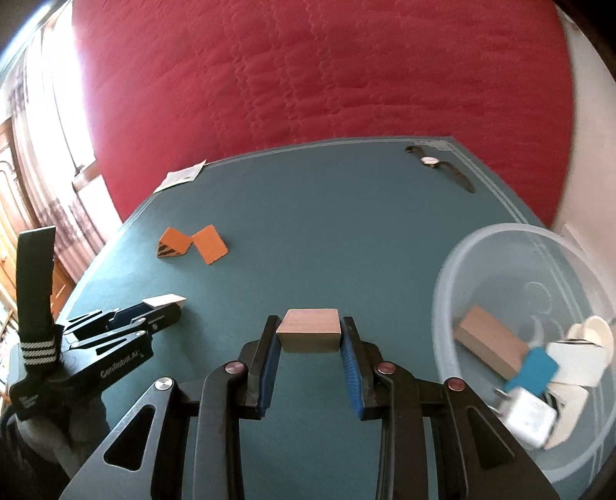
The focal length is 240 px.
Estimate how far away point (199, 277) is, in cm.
24.5
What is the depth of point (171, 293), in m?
0.23
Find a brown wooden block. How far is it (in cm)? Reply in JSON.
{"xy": [308, 335], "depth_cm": 10.7}
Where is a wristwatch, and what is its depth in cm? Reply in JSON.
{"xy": [439, 165], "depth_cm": 32.8}
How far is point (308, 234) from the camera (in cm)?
26.3
